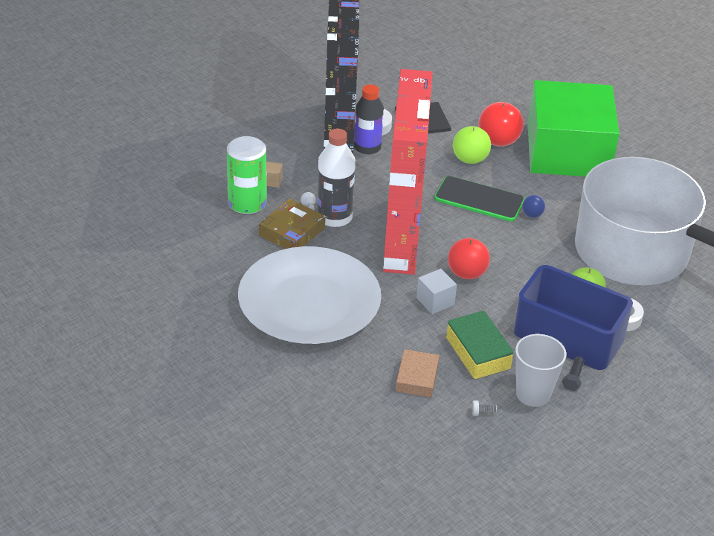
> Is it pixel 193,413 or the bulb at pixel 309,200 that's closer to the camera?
It's pixel 193,413.
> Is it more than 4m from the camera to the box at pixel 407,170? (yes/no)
no
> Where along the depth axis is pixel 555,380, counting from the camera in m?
Looks like 2.06m.
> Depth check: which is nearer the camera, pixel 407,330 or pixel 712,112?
That would be pixel 407,330.
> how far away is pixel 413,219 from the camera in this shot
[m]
About 2.22m from the camera.
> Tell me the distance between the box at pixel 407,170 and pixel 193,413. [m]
Around 0.49m, point to point.
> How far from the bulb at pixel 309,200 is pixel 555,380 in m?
approx 0.58m
